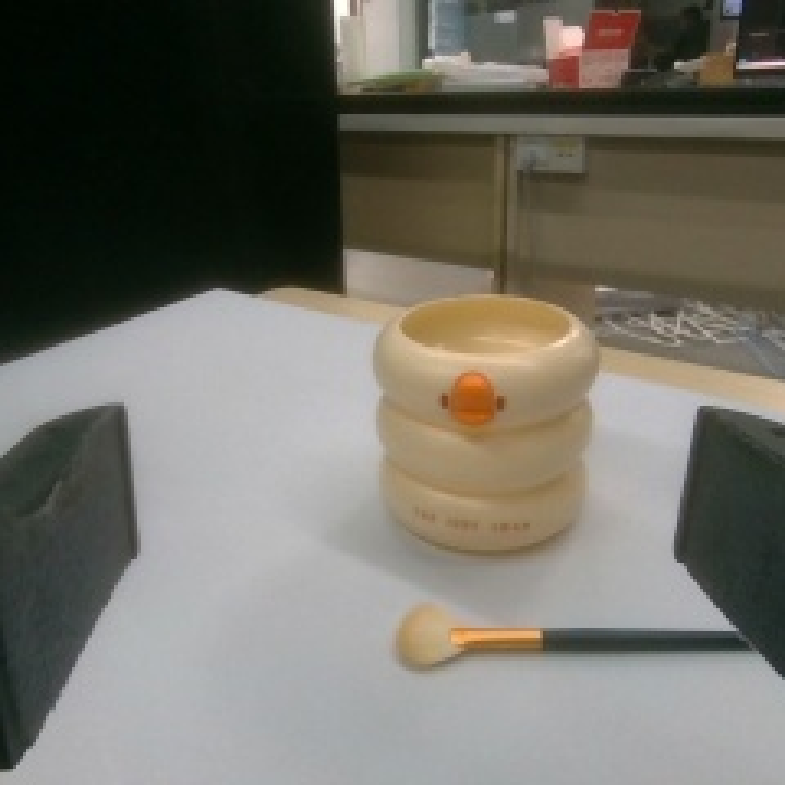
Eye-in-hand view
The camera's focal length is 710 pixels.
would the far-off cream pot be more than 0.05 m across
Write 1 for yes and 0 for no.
1
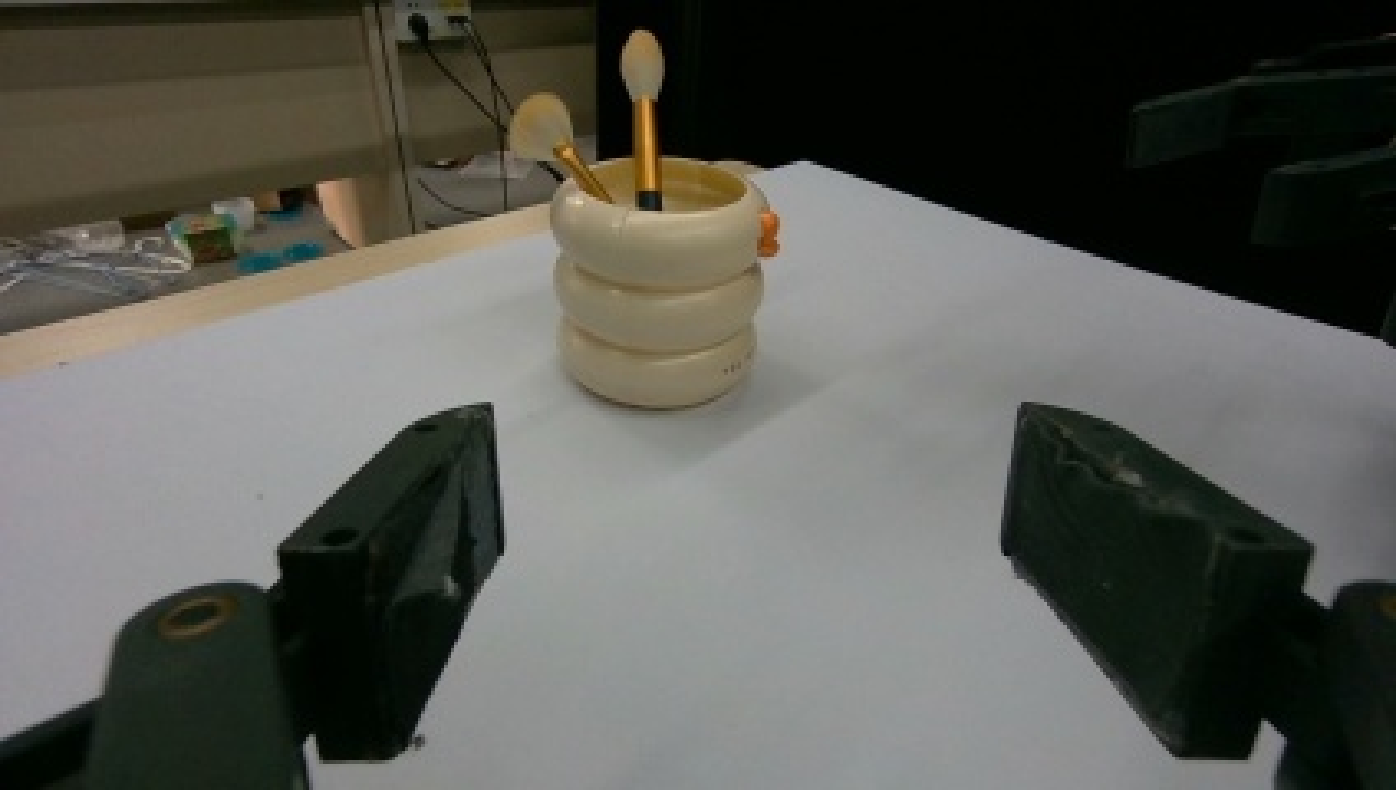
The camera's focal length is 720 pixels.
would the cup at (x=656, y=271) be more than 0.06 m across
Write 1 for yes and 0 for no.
1
